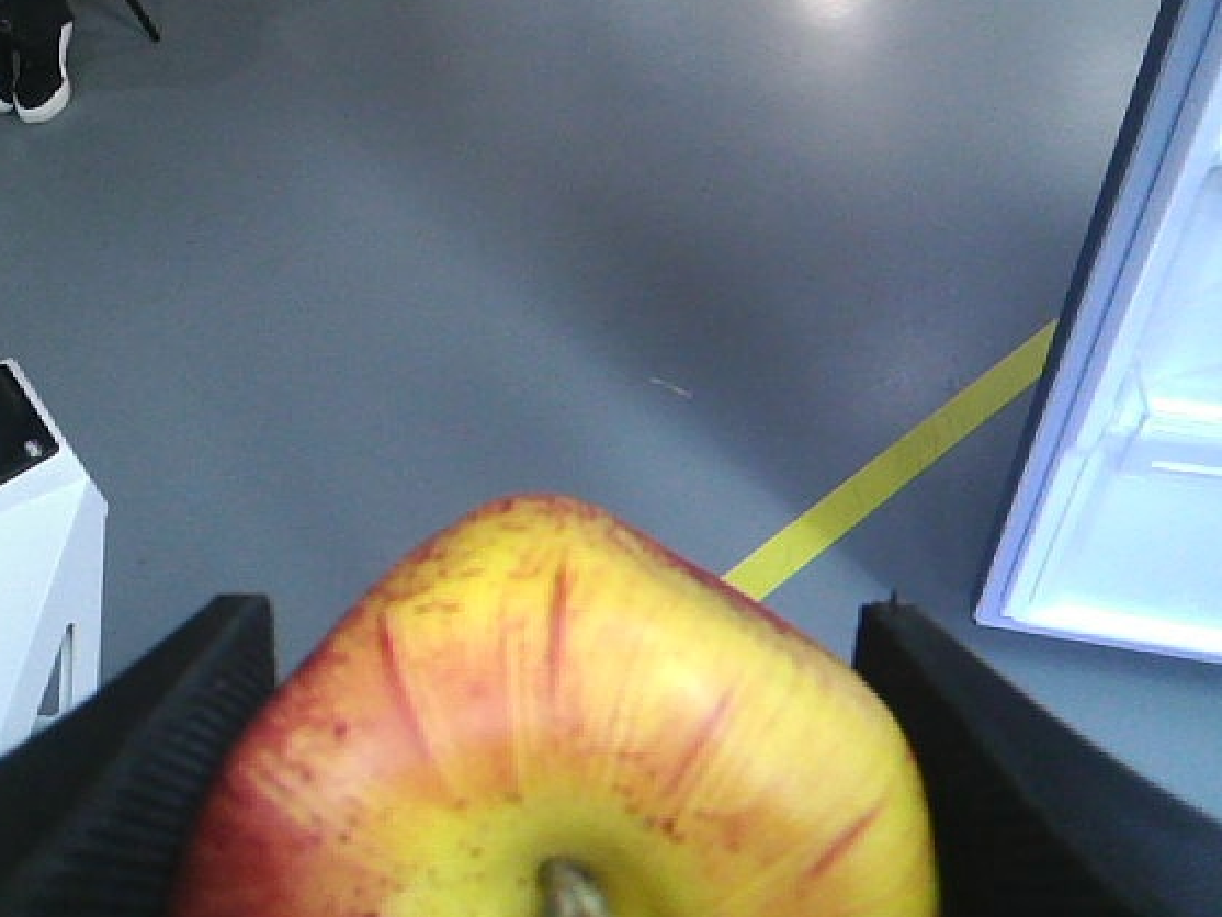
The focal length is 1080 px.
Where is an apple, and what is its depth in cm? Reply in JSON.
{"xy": [556, 749], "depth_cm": 8.6}
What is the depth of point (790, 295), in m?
1.674
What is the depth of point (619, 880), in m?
0.088
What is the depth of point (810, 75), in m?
2.100
